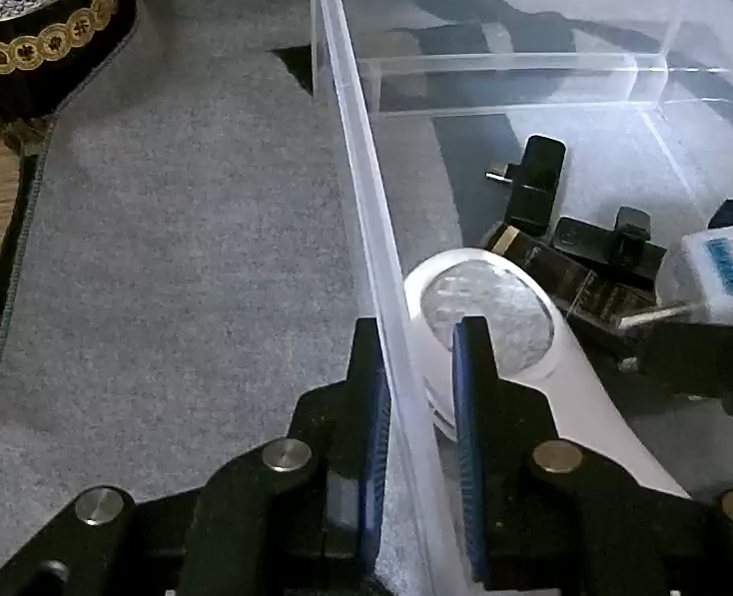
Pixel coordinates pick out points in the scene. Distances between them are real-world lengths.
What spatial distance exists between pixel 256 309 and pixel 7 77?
0.130 metres

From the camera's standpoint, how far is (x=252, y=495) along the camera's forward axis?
7.7cm

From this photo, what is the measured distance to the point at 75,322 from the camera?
186 millimetres

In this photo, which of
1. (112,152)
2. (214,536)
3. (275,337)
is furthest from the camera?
(112,152)

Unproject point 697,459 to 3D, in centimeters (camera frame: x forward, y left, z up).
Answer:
(16.6, -9.9, -5.4)

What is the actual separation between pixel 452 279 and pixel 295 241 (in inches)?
2.74

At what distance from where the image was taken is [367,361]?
10.6cm

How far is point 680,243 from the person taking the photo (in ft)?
0.422

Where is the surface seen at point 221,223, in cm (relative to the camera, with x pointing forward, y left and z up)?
(20.8, 5.0, 2.5)

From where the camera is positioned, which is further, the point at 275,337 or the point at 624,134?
the point at 624,134

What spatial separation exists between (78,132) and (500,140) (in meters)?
0.165

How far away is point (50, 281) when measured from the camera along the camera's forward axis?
0.192 m

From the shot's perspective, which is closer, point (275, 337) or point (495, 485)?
point (495, 485)

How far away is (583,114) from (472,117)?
0.166ft

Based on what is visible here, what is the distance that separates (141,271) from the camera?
0.197m

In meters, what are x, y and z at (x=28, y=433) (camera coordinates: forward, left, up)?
(0.164, 0.102, -0.045)

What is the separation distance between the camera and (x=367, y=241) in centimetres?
11.5

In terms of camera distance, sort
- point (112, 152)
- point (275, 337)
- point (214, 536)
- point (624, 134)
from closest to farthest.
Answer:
point (214, 536), point (275, 337), point (112, 152), point (624, 134)

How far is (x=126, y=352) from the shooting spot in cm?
18.2

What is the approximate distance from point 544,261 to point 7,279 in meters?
0.184

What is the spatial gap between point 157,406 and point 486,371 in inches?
4.29

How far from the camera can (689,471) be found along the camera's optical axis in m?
0.164

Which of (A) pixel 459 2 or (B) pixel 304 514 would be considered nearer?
(B) pixel 304 514
